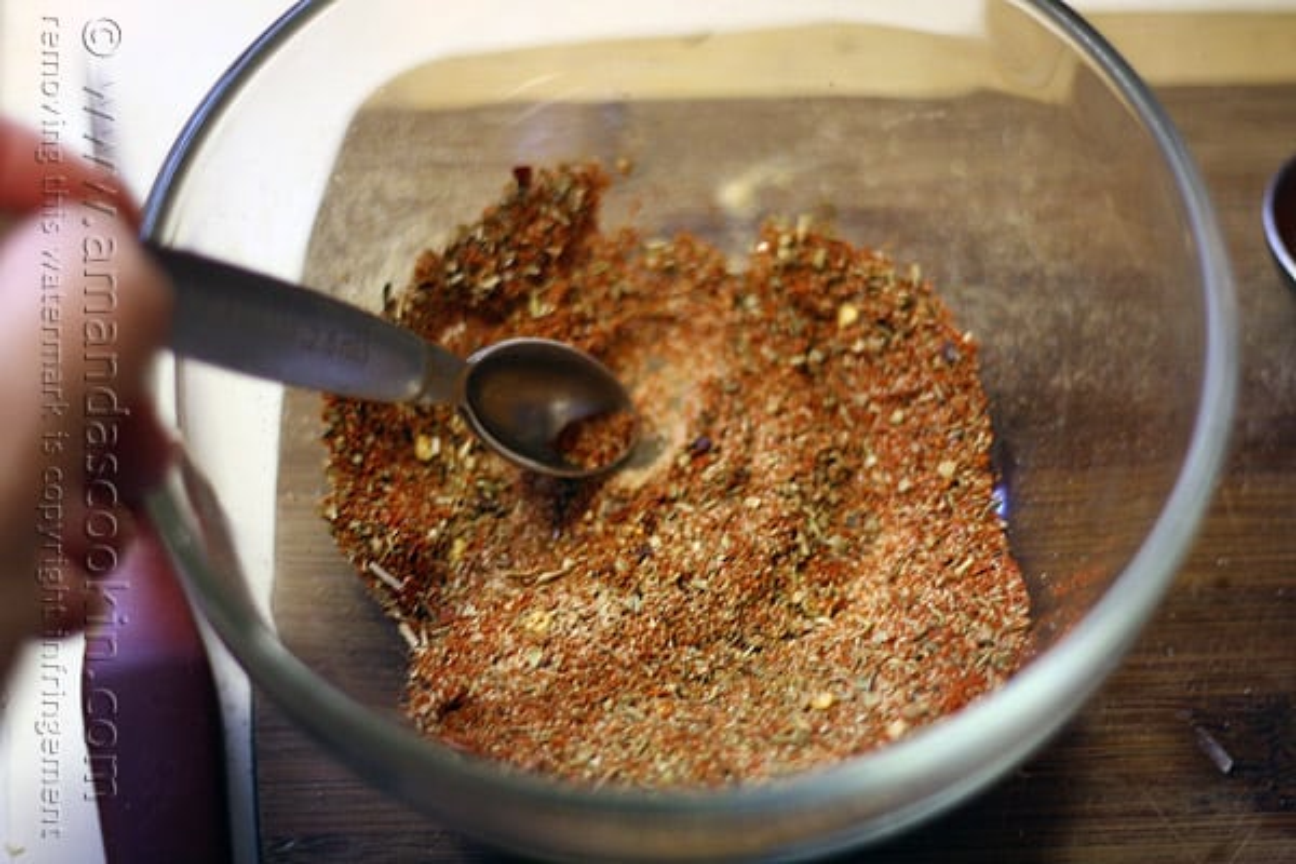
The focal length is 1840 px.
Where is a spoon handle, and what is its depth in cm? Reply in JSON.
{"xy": [299, 335], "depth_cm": 26.4}
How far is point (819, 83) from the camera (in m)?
0.34
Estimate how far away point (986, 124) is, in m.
0.33
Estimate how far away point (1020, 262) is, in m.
0.33
